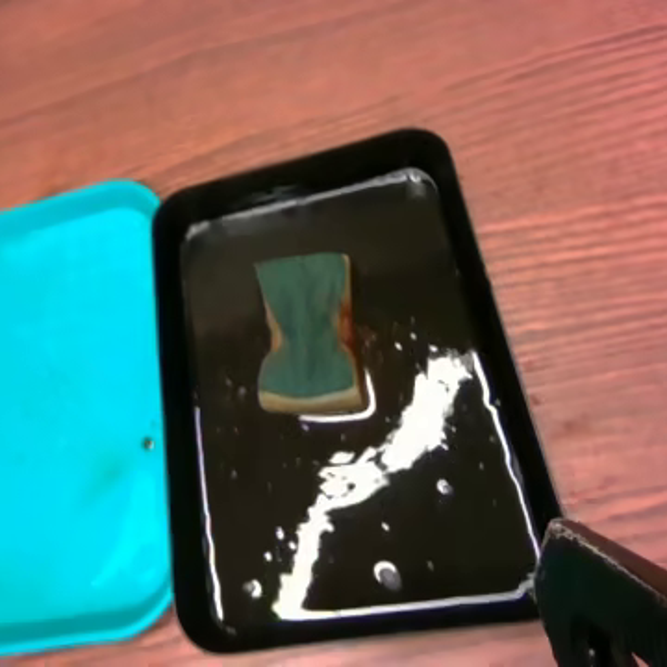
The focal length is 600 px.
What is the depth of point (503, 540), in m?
0.300
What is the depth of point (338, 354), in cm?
33.9
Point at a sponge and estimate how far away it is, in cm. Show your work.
Pixel: (310, 332)
Endpoints: (308, 254), (310, 414)
Apparent span = √((310 − 308)² + (414 − 254)²) = 160 px
Physical span ≈ 9.4 cm
Depth = focal length × physical span ÷ apparent span = 600 × 9.4 ÷ 160 = 35.2 cm
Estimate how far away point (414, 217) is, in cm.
37.8
